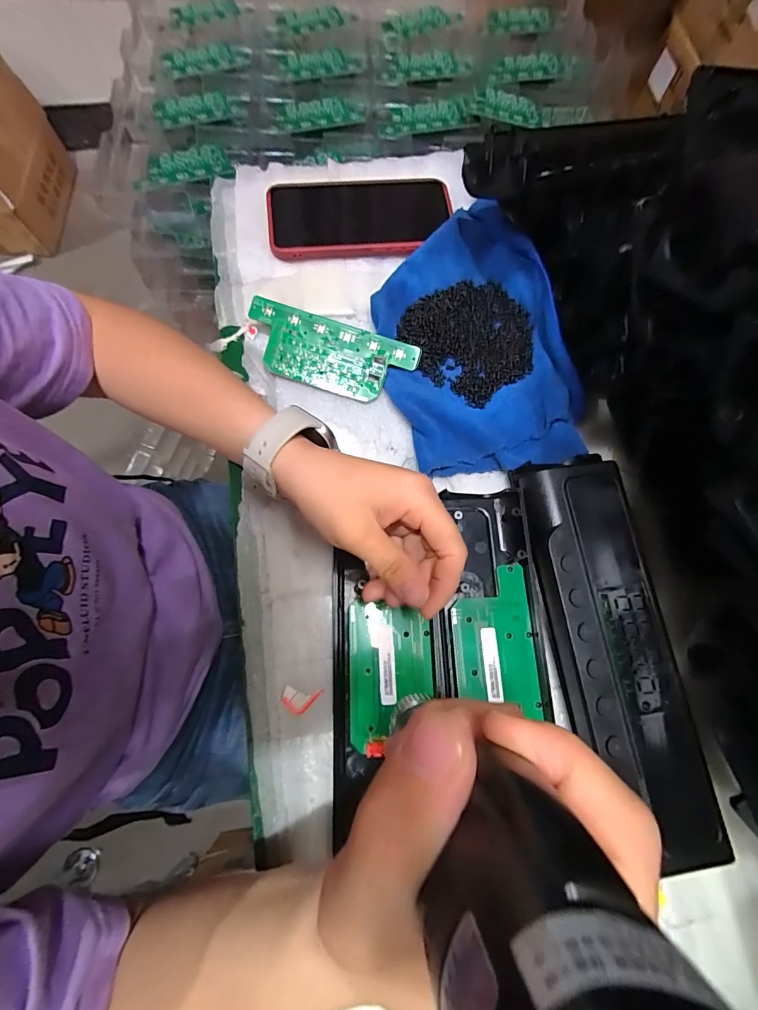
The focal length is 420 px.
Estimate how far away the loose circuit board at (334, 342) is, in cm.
33.3
